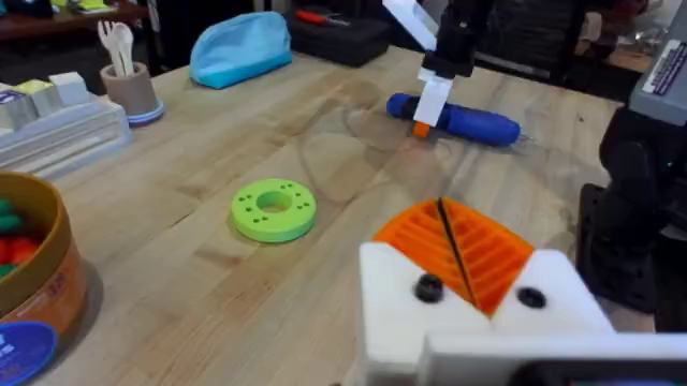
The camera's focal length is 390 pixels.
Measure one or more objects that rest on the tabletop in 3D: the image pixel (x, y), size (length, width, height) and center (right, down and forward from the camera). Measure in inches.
1. green plastic ring: [266, 210], [3.4, 3.1, 0.8], [-2.9, 0.8, 16.3] in

